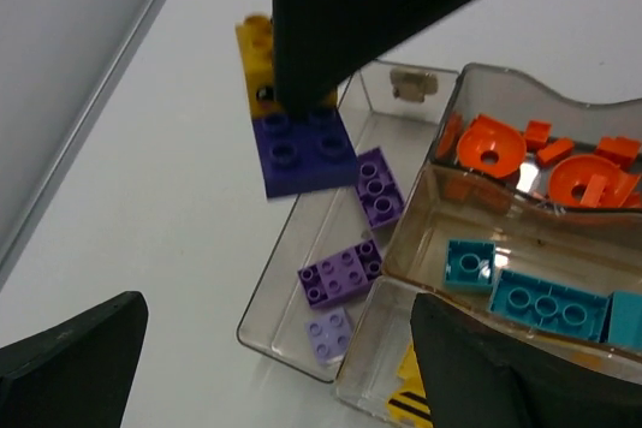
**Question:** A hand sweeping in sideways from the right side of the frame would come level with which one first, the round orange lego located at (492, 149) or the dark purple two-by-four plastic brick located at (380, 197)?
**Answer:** the round orange lego

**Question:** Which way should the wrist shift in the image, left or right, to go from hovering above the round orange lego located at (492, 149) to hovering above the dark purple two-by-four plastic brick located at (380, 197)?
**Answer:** left

